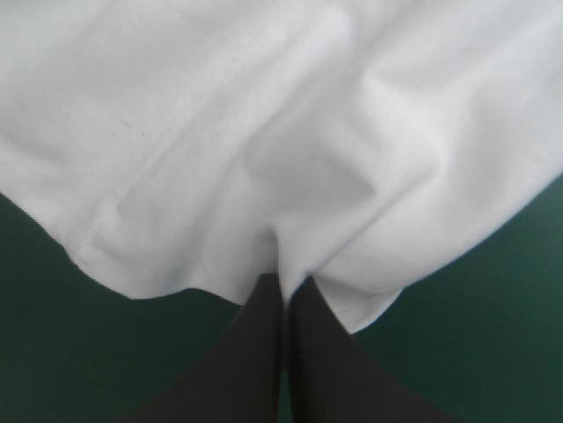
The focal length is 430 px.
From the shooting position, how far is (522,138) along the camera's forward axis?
0.114 m

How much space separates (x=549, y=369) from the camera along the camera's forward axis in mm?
133

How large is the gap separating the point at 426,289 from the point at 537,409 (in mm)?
54

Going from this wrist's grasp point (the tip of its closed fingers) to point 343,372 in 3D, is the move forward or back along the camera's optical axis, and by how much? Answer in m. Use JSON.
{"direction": "back", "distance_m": 0.049}

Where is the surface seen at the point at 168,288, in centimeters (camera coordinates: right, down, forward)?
(-3.8, 3.3, 14.5)

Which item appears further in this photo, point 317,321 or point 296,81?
point 296,81

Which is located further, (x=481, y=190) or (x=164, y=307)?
(x=164, y=307)

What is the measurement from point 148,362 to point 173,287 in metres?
0.038

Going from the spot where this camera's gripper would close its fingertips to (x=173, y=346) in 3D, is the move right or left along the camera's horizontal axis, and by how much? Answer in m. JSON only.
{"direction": "left", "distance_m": 0.040}

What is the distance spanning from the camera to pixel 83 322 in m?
0.162

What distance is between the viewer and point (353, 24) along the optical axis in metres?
0.116

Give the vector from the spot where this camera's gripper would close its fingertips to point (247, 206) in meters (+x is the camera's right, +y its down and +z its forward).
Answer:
(-0.011, -0.027, 0.008)

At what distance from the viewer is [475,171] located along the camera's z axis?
118 mm

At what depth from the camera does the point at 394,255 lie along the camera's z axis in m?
0.120

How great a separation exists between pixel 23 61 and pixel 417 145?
0.115 meters

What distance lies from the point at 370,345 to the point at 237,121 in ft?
0.277

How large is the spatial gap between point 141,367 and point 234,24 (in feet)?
0.414

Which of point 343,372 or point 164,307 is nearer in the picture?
point 343,372

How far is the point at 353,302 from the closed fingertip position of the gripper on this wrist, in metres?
0.024

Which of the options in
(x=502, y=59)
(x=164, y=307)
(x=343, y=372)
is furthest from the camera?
(x=164, y=307)

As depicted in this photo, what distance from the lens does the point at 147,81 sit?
5.00 inches

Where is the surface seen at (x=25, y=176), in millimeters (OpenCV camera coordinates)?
(-80, -4, 137)

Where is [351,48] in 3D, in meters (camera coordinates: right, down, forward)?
(0.019, -0.038, 0.117)

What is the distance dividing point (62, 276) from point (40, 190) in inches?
1.43

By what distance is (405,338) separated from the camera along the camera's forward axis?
141 mm

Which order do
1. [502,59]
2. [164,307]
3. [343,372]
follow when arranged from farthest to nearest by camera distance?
[164,307] > [502,59] > [343,372]

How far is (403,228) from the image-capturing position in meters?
0.120
